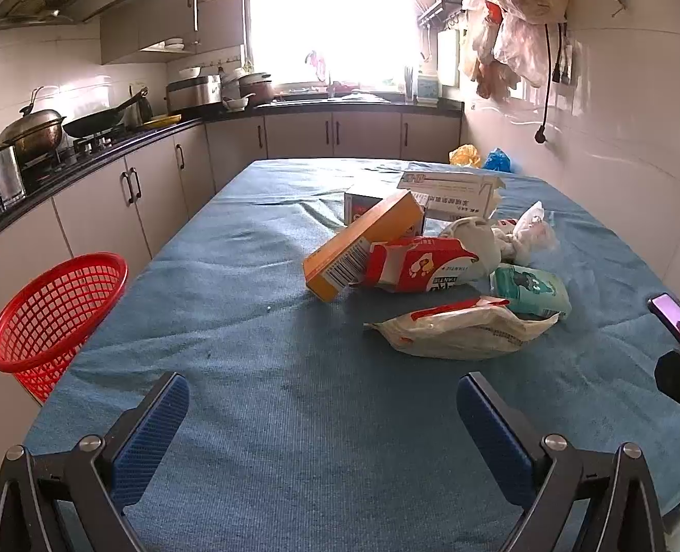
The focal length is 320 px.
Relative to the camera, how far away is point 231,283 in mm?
274

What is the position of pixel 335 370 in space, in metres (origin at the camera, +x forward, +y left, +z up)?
(0.195, 0.002, -0.061)

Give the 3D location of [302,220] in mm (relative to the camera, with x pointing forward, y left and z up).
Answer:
(388, 46, 69)

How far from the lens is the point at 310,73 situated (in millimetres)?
1860

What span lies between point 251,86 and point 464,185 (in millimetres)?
1918

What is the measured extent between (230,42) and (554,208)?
2.234 metres

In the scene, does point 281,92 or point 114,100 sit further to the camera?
point 281,92

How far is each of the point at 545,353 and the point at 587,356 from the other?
4.5 centimetres

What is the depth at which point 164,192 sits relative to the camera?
1.228m

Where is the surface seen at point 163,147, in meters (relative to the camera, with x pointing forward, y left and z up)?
(1.165, 0.782, 0.584)

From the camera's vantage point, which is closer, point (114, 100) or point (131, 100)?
point (131, 100)

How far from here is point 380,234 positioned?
0.224 metres

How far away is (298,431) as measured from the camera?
0.158 metres

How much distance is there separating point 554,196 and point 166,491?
73.4 centimetres

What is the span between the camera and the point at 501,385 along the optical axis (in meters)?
0.178

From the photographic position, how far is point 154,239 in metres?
1.177

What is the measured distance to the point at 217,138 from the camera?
1584mm

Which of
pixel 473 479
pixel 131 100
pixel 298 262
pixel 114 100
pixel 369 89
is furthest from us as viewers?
pixel 369 89

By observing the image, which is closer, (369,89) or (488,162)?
(488,162)

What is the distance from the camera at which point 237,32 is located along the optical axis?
1.616m

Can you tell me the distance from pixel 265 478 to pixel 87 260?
368 millimetres

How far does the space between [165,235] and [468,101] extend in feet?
5.302

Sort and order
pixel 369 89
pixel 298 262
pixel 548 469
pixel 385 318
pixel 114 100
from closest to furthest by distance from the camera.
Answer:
pixel 548 469
pixel 385 318
pixel 298 262
pixel 114 100
pixel 369 89
